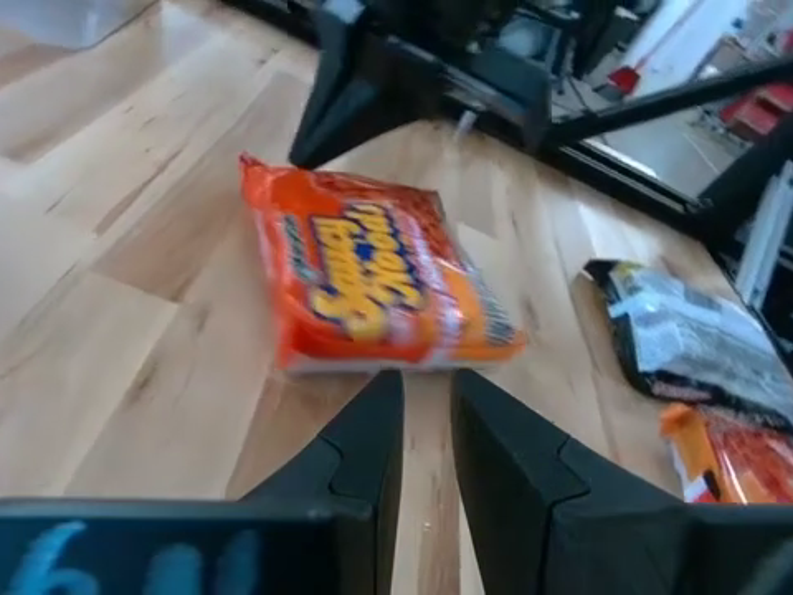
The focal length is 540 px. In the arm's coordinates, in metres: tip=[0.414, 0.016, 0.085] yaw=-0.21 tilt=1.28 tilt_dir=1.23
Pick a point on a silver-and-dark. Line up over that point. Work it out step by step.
Silver-and-dark: pixel (702, 337)
Where the gripper would land: (296, 586)
Gap right in the image ≈ 0.231 m
Gap up in the image ≈ 0.177 m
Image right, in the arm's axes = (cos(yaw), sin(yaw)) = (cos(-0.21), sin(-0.21)) = (0.978, -0.208)
Image up, in the arm's axes = (-sin(yaw), cos(yaw)) = (0.208, 0.978)
Move = gap right × image right + gap up × image up = 0.231 × (0.978, -0.208) + 0.177 × (0.208, 0.978) = (0.263, 0.125) m
Goal = tip + move = (0.414, 0.016) + (0.263, 0.125) = (0.677, 0.141) m
Distance to move = √(0.263² + 0.125²) = 0.291 m
Lined up before moving (within 0.02 m)? 0.291 ≥ 0.02, so no
